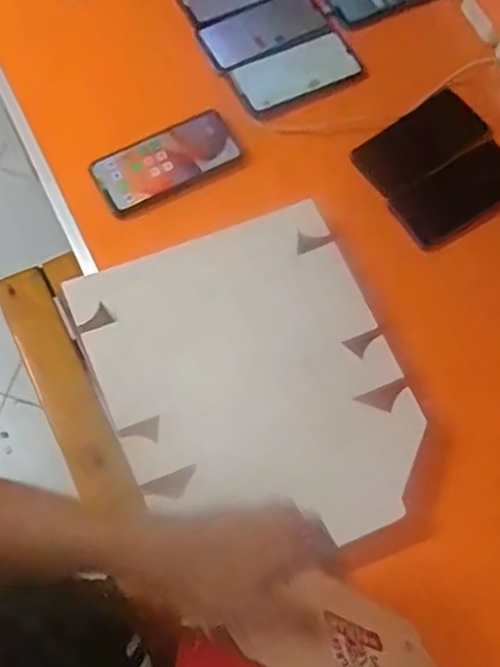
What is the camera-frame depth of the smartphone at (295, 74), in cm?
78.0
